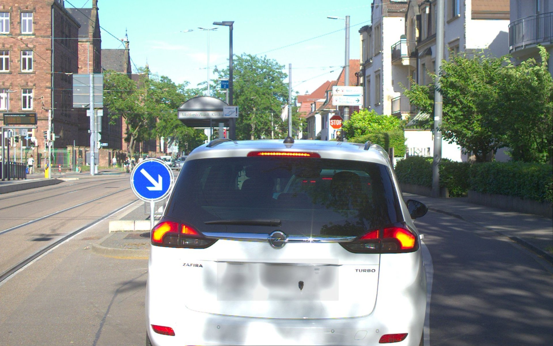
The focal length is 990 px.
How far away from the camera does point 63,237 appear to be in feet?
59.9

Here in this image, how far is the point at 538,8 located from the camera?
38479 millimetres

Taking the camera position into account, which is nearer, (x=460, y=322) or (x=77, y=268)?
(x=460, y=322)

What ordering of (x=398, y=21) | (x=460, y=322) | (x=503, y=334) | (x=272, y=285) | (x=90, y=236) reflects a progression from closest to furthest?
(x=272, y=285) < (x=503, y=334) < (x=460, y=322) < (x=90, y=236) < (x=398, y=21)

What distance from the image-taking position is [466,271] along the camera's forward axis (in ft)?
44.8

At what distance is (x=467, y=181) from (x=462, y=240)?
15.7m

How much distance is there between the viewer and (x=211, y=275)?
590cm

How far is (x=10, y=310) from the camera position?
9.74 meters

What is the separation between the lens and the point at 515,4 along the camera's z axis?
4960 cm

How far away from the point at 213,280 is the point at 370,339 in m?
0.99

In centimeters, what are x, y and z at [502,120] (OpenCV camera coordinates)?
(703, -151, 3045)

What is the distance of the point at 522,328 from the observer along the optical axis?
30.3 ft

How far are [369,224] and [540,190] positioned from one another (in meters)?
19.9

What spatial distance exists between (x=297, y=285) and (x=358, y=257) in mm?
396

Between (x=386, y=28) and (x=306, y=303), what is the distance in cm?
6533

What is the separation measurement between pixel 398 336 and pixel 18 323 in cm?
442

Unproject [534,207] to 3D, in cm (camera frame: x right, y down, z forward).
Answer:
(670, 97, 2545)

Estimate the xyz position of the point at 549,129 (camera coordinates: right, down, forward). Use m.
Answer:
(7.93, -1.14, 28.52)

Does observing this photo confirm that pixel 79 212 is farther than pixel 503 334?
Yes

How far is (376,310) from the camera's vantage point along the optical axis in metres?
5.84

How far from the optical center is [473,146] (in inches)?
1475

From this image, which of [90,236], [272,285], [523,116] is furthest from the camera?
[523,116]

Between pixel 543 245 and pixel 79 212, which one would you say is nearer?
pixel 543 245
